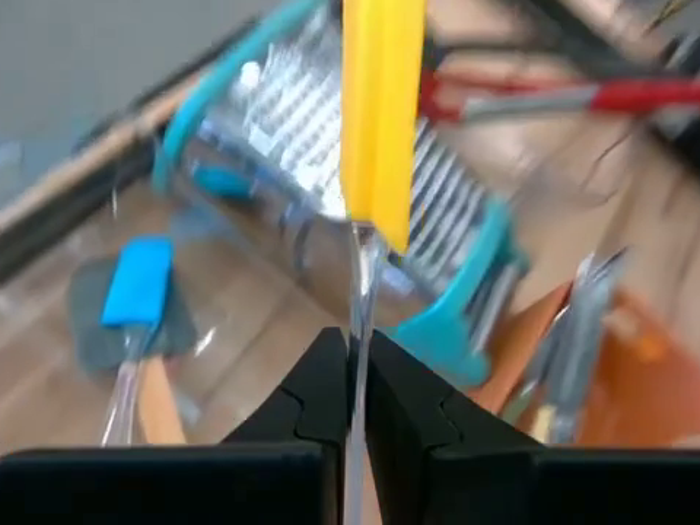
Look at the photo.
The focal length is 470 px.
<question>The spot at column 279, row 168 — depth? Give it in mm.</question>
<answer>It's 246 millimetres away.</answer>
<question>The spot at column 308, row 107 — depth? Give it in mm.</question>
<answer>It's 263 millimetres away.</answer>
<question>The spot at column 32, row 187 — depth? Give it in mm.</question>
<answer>It's 286 millimetres away.</answer>
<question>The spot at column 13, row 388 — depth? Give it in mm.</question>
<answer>It's 245 millimetres away.</answer>
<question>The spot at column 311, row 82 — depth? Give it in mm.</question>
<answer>It's 268 millimetres away.</answer>
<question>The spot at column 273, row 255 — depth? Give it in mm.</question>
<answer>It's 320 millimetres away.</answer>
